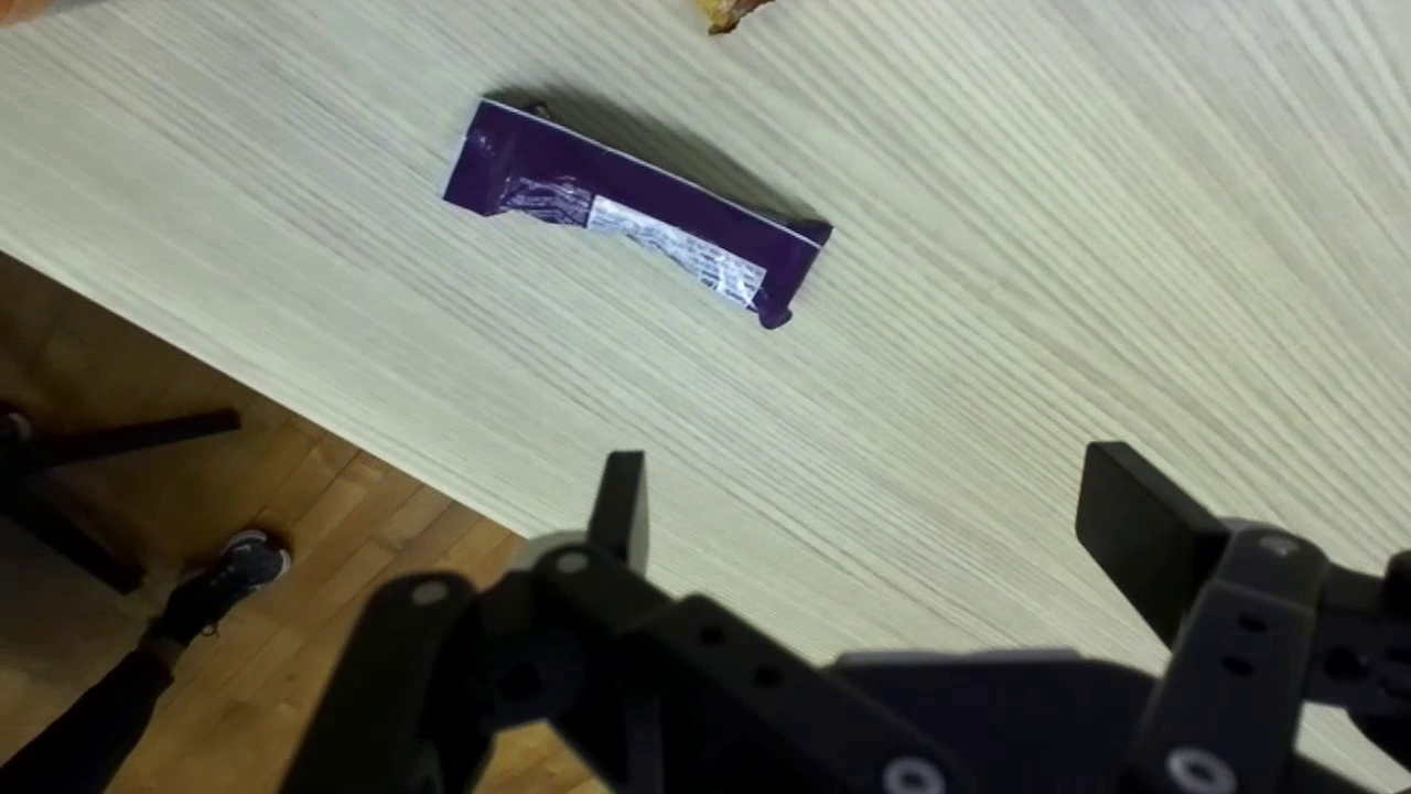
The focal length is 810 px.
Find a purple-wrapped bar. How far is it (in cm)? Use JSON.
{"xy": [639, 210], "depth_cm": 29.2}
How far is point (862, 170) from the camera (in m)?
0.31
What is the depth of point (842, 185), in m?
0.31
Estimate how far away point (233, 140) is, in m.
0.32
